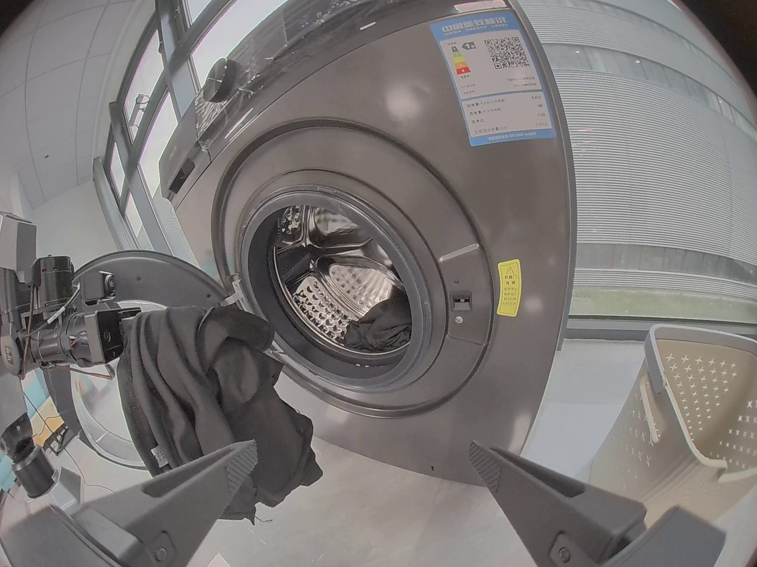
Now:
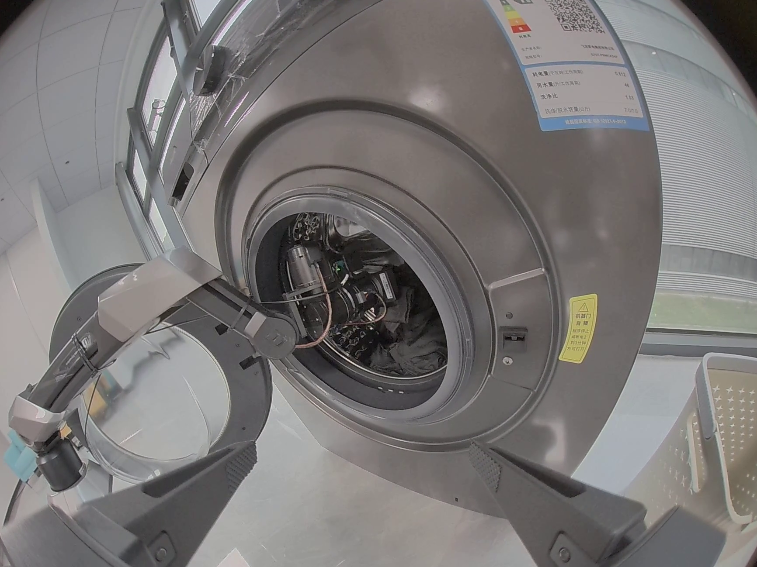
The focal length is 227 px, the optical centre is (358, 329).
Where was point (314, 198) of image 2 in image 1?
[305, 194]
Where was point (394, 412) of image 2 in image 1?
[367, 380]
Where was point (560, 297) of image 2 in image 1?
[493, 265]
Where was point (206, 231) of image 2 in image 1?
[200, 222]
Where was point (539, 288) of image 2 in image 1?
[477, 259]
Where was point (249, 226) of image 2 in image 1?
[246, 217]
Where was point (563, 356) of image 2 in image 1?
[500, 311]
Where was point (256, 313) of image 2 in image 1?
moved
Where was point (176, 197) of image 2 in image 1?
[172, 190]
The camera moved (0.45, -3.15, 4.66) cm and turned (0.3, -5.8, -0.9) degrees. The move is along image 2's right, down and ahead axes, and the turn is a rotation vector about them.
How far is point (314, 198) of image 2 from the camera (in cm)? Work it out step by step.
Same point in image 1: (305, 194)
Lens distortion: too large to triangulate
Depth by eye ≈ 17.4 cm
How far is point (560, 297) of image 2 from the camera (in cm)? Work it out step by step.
Same point in image 1: (493, 265)
Lens distortion: too large to triangulate
Depth by eye ≈ 11.2 cm
